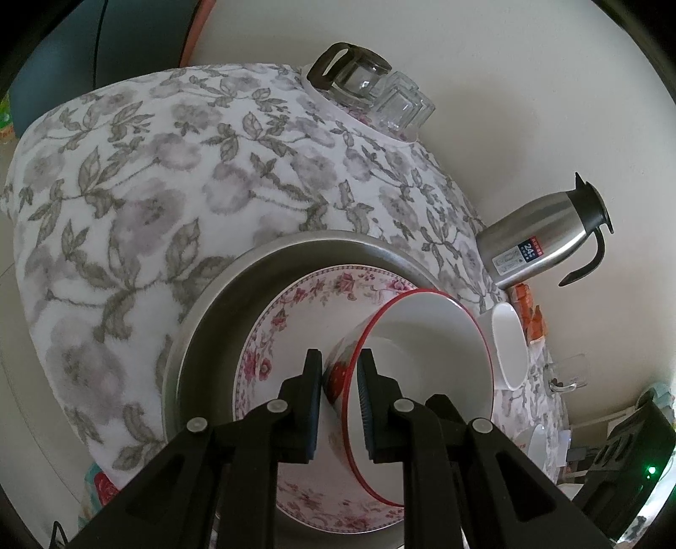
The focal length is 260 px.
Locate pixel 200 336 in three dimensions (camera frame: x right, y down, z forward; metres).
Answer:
(-0.066, 0.022, 0.112)

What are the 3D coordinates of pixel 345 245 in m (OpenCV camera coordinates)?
(0.006, -0.030, 0.175)

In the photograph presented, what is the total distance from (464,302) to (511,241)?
0.163 m

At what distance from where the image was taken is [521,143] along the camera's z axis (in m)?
0.384

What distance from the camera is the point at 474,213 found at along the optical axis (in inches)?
19.93

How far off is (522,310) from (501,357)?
0.172 m

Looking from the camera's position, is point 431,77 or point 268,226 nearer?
point 268,226

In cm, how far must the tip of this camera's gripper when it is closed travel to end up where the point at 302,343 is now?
3.8

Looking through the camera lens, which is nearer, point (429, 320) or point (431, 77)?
point (429, 320)

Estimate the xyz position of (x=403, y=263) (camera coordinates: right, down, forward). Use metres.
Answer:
(0.051, -0.021, 0.195)

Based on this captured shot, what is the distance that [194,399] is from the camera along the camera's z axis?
0.330 feet

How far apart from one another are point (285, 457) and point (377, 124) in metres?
0.473

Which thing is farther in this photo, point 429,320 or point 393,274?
point 393,274

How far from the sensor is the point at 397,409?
0.252 feet

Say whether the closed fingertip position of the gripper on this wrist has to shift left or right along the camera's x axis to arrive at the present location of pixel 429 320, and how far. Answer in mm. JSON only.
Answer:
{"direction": "right", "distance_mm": 58}

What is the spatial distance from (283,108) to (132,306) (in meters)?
0.321

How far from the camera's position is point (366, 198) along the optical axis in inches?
11.98

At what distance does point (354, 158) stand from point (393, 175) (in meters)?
0.075

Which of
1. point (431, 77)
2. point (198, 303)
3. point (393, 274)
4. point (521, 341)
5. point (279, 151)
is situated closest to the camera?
point (198, 303)

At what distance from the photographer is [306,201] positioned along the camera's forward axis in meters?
0.252

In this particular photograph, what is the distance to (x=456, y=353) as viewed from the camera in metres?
0.159

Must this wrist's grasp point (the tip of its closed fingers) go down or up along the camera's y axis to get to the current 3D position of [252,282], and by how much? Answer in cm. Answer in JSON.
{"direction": "up", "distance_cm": 3.9}

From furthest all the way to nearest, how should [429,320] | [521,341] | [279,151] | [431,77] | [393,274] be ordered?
[431,77] → [521,341] → [279,151] → [393,274] → [429,320]

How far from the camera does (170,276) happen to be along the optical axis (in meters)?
0.160

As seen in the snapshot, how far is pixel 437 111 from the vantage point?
45.9 cm

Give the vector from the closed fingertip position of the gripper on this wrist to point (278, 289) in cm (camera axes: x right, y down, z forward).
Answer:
(-3.2, -3.5, 1.3)

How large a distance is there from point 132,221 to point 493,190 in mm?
642
